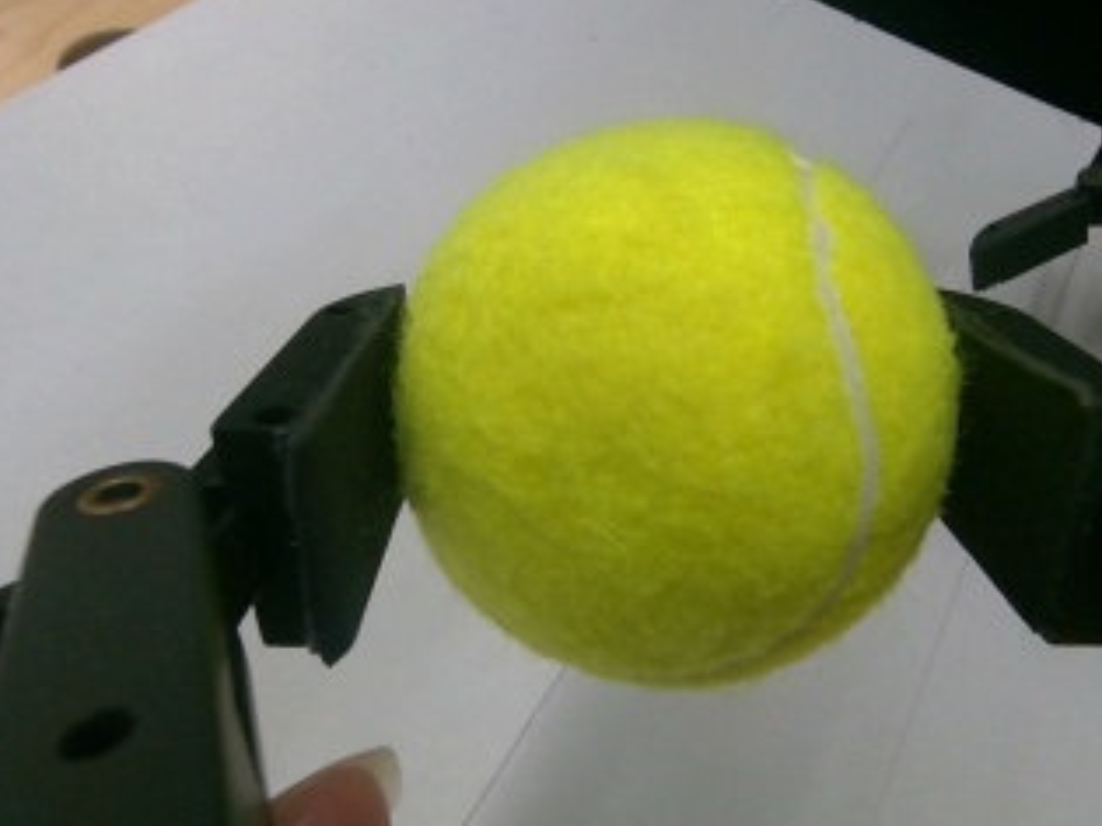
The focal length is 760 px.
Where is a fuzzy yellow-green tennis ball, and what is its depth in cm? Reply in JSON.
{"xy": [676, 379], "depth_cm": 7.6}
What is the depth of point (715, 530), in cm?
7.7
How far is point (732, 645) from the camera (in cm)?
8.4
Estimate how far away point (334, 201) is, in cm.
29.2
